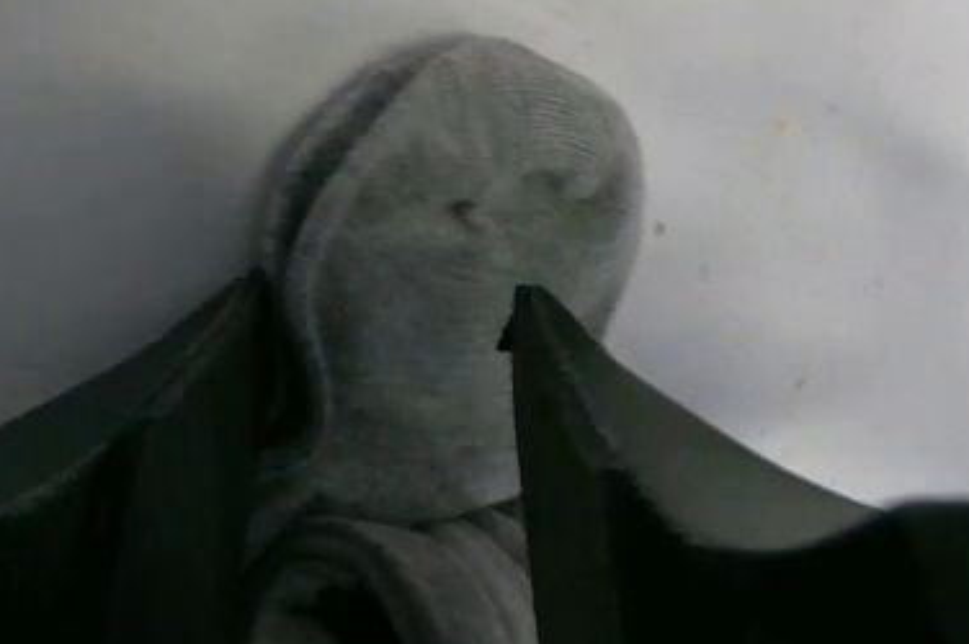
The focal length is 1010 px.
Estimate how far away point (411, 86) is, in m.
0.147
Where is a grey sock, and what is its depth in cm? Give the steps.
Pixel: (472, 171)
Edges: (442, 520), (459, 38)
Span in the image = sqrt((459 - 442)**2 + (520 - 38)**2) = 482 px
Physical span ~ 7.8 cm
Distance from the camera = focal length * physical span / span in the image = 1010 * 7.8 / 482 = 16.3 cm
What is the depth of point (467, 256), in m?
0.158
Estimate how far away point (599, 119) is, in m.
0.166
